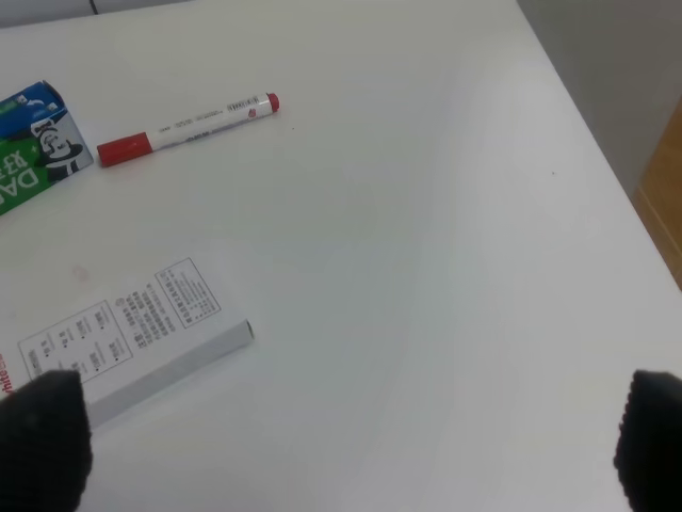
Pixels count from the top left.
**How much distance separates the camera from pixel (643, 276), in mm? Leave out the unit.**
439

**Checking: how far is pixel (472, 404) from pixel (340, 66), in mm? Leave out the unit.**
326

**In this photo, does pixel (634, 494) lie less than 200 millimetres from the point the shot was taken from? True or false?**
true

